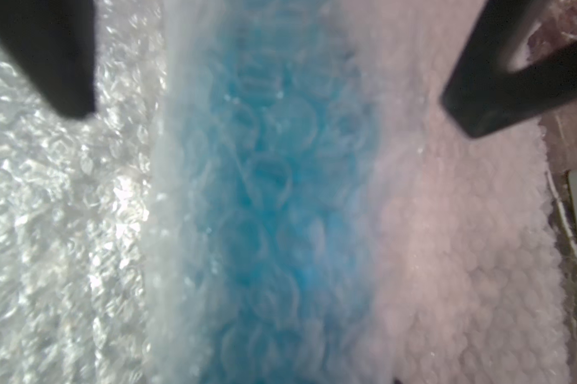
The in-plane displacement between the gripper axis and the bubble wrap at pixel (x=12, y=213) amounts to 9 cm left and 4 cm up.
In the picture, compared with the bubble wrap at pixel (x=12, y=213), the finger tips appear lower.
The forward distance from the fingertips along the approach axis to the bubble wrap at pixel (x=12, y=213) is 2 cm.
